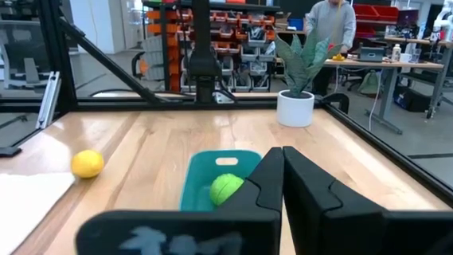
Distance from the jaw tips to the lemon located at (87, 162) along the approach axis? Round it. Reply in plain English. Something like 24 centimeters.
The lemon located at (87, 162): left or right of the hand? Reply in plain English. Should be left.
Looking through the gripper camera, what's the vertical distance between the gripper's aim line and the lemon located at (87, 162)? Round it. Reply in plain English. It's 15 centimeters down.
